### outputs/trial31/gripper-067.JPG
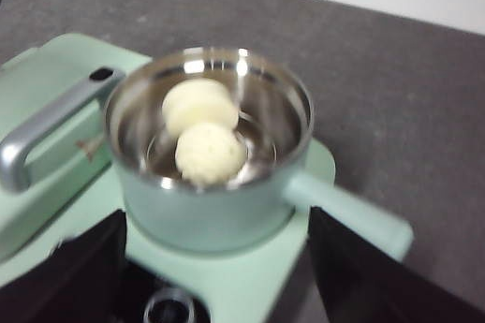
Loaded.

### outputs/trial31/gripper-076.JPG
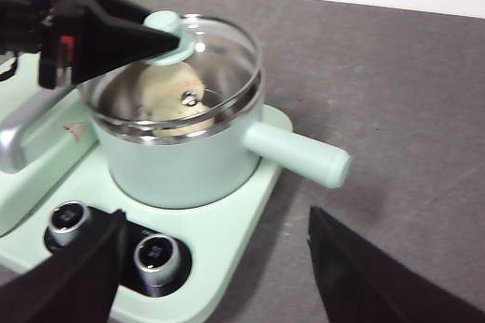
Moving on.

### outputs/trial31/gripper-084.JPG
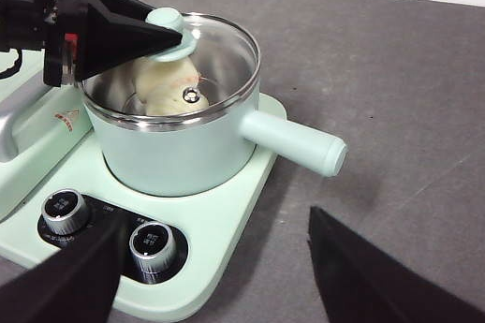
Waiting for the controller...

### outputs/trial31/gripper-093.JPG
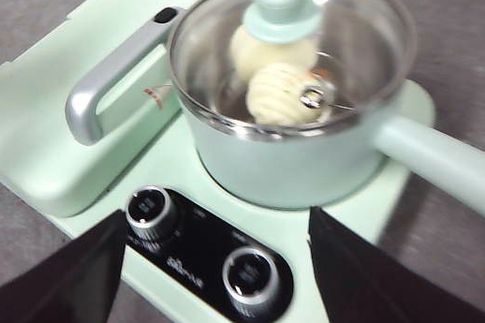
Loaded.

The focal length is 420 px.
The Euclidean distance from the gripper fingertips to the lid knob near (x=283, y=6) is one hundred sixty-two millimetres.
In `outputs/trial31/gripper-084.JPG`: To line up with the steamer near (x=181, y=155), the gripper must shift left.
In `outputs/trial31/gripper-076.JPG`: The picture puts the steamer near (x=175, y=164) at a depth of three hundred thirty-one millimetres.
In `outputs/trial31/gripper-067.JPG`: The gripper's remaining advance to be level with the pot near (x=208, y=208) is one hundred thirty millimetres.
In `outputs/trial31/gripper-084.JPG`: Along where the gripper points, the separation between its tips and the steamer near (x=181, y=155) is one hundred ninety-seven millimetres.
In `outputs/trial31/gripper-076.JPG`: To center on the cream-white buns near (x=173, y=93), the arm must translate left.
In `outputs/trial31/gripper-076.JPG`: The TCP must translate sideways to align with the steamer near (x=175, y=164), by thirty-two millimetres to the left.
